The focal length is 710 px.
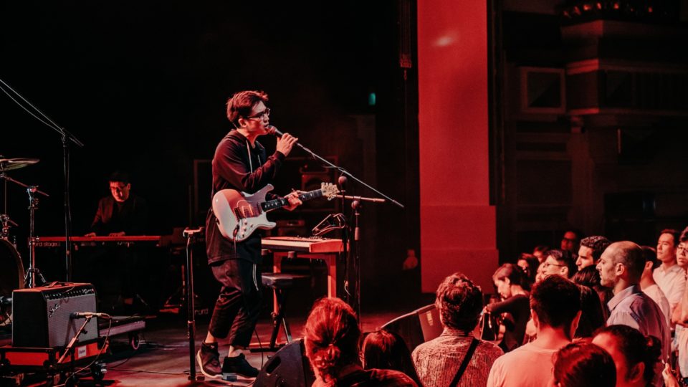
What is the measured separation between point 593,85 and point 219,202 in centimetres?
801

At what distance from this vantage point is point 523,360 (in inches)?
99.3

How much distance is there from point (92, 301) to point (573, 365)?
3.97 metres

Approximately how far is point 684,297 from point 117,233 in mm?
5673

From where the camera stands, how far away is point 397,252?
10406 millimetres

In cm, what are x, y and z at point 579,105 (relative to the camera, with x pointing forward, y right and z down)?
(1111, 366, -137)

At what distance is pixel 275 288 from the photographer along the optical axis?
5.53 m

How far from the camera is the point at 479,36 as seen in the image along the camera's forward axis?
9383 millimetres

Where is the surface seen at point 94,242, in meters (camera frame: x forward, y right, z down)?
(7.28, -2.54, 0.50)

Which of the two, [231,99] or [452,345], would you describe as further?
[231,99]

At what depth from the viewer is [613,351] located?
2.32 meters

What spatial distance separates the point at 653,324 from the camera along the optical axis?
3340 millimetres

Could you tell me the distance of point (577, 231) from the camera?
9594 millimetres

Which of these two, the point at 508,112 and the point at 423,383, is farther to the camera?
the point at 508,112

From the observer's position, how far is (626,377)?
2.31 m

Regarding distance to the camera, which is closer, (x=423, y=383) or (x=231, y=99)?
(x=423, y=383)

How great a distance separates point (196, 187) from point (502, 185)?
3947 mm

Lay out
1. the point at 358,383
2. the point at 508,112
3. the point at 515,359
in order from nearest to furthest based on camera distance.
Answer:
the point at 358,383 < the point at 515,359 < the point at 508,112

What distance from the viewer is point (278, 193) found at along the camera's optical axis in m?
9.78

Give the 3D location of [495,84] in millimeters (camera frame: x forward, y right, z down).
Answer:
(9289, 1973, -1413)

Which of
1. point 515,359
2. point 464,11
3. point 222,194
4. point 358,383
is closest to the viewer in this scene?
point 358,383

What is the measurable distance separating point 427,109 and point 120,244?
4.35m

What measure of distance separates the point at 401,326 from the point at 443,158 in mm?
6318
